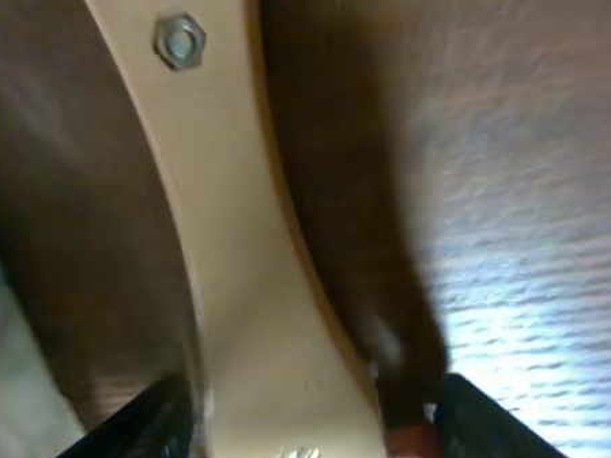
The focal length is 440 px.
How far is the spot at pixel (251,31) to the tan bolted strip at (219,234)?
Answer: About 32mm
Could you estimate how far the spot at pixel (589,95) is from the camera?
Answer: About 80mm
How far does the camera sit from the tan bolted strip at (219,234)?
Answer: About 71mm
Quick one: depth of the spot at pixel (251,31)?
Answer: About 68mm
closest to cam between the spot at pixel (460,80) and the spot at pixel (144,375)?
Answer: The spot at pixel (460,80)
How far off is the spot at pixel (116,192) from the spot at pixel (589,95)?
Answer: About 92mm
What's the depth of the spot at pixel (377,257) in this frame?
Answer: About 90mm
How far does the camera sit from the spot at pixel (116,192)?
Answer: About 89mm
